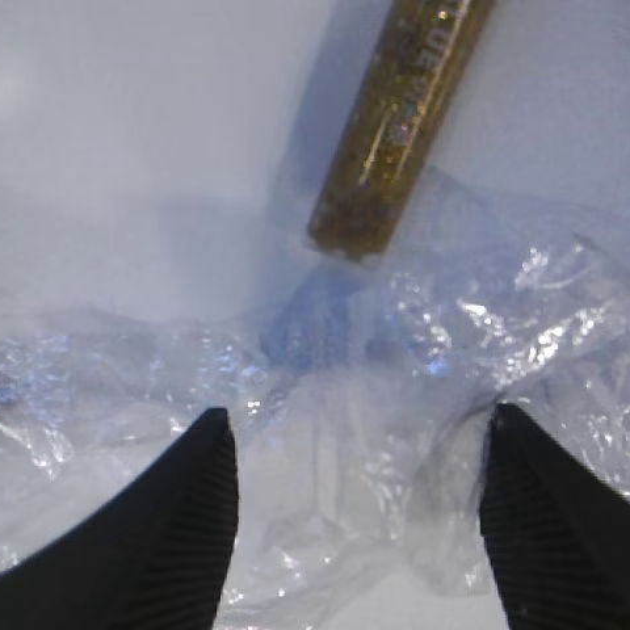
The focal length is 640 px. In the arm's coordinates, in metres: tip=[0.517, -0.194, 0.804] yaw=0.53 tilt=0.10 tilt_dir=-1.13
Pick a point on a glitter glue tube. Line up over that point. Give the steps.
Glitter glue tube: pixel (400, 118)
Going straight down, the gripper lands at: (355, 385)
Error right in the picture ≈ 0.006 m
Error up in the picture ≈ 0.056 m
Picture right, in the arm's axes = (cos(yaw), sin(yaw)) = (cos(0.53), sin(0.53)) = (0.863, 0.506)
Picture up, in the arm's axes = (-sin(yaw), cos(yaw)) = (-0.506, 0.863)
Move = error right · picture right + error up · picture up = 0.006 · (0.863, 0.506) + 0.056 · (-0.506, 0.863) = (-0.023, 0.051) m
New position = tip + move = (0.517, -0.194) + (-0.023, 0.051) = (0.494, -0.143) m
Length of the move = √((-0.023)² + 0.051²) = 0.056 m
Lined up before moving (within 0.02 m)? 0.056 ≥ 0.02, so no
